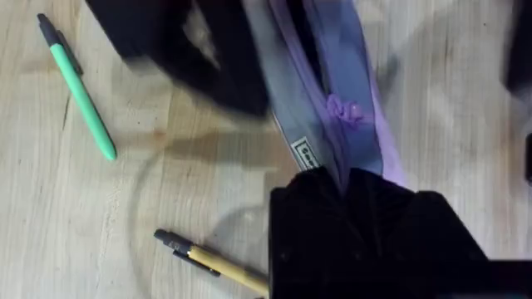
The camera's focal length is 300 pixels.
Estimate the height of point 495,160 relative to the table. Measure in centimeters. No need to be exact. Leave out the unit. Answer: 0
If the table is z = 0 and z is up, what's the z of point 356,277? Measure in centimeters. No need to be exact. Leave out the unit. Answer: 17
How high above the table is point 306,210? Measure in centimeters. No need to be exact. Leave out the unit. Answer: 15
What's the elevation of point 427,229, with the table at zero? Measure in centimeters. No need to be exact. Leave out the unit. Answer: 15
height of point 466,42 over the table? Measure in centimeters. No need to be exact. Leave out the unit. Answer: 0
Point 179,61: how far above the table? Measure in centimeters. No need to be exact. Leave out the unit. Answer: 14
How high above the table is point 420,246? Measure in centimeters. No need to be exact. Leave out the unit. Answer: 16
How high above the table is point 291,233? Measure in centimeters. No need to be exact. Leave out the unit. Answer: 16
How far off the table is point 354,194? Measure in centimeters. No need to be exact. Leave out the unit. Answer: 12
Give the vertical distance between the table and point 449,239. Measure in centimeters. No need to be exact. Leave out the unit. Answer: 16
